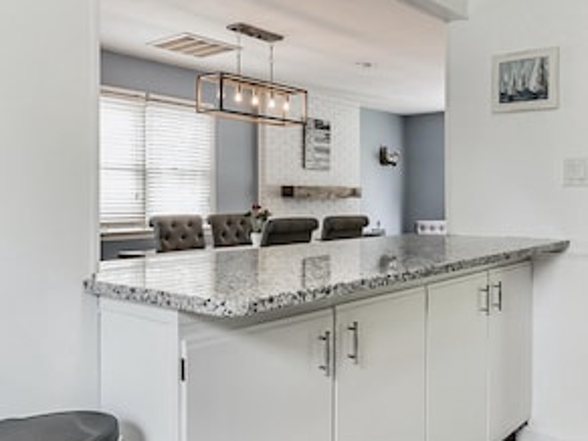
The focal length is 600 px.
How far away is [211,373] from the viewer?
4.46 ft

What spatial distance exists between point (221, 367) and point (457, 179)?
1.90m

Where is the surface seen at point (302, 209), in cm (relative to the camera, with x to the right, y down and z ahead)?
(14, -14, 737)

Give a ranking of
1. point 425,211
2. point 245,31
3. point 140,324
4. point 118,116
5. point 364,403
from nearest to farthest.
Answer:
point 140,324, point 364,403, point 245,31, point 118,116, point 425,211

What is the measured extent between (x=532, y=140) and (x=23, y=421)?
2.24m

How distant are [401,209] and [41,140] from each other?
26.7 ft

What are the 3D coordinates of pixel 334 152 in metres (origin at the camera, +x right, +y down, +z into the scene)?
(0.57, -0.89, 7.81)

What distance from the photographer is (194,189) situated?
20.5 ft

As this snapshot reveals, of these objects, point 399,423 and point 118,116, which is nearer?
point 399,423

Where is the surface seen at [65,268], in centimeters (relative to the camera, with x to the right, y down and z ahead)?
(-53, 11, 153)

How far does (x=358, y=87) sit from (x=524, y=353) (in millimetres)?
4964

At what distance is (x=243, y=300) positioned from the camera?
4.01 ft

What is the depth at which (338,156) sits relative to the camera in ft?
25.9

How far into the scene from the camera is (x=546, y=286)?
2604 mm

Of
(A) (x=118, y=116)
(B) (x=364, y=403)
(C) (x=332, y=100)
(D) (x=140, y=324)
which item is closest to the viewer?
(D) (x=140, y=324)

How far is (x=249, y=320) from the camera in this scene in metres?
1.44

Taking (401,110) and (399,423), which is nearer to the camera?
(399,423)

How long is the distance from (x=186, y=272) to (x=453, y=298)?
37.6 inches

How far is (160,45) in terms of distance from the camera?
204 inches

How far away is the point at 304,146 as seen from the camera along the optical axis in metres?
7.33

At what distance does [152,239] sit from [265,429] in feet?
15.3

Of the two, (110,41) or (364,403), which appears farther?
(110,41)

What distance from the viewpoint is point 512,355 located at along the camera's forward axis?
2.48 metres
